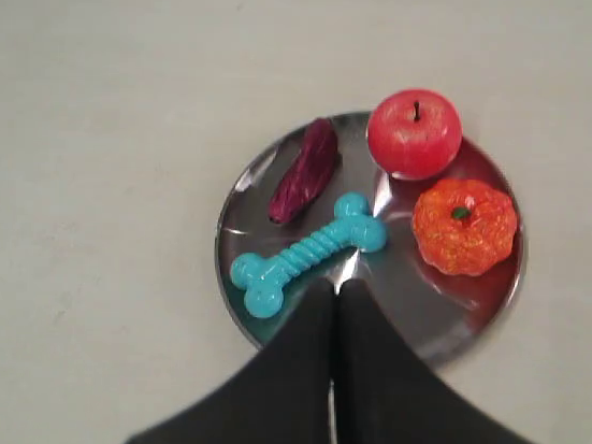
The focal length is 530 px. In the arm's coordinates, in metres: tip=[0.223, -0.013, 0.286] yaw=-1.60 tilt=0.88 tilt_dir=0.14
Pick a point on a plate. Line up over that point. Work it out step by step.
Plate: at (438, 312)
Spot straight below the gripper: (403, 436)
Error right in the image ≈ 0.034 m
Error up in the image ≈ 0.087 m
Image right, in the arm's axes = (cos(yaw), sin(yaw)) = (cos(-1.60), sin(-1.60)) = (-0.029, -1.000)
Image up, in the arm's axes = (-sin(yaw), cos(yaw)) = (1.000, -0.029)
Move = error right * image right + error up * image up = 0.034 * (-0.029, -1.000) + 0.087 * (1.000, -0.029) = (0.086, -0.037) m
New position = tip + move = (0.223, -0.013) + (0.086, -0.037) = (0.309, -0.050) m
Distance to move = sqrt(0.086^2 + (-0.037)^2) = 0.094 m
Lined up before moving (within 0.02 m)? 0.094 >= 0.02, so no
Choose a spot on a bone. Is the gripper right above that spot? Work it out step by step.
Bone: at (255, 274)
Spot straight below the gripper: (403, 436)
Error right in the image ≈ -0.110 m
Error up in the image ≈ 0.118 m
Image right, in the arm's axes = (cos(yaw), sin(yaw)) = (cos(-1.60), sin(-1.60)) = (-0.029, -1.000)
Image up, in the arm's axes = (-sin(yaw), cos(yaw)) = (1.000, -0.029)
Move = error right * image right + error up * image up = -0.110 * (-0.029, -1.000) + 0.118 * (1.000, -0.029) = (0.121, 0.107) m
New position = tip + move = (0.223, -0.013) + (0.121, 0.107) = (0.344, 0.094) m
Distance to move = sqrt(0.121^2 + 0.107^2) = 0.162 m
Lined up (within 0.02 m)? 0.162 >= 0.02, so no
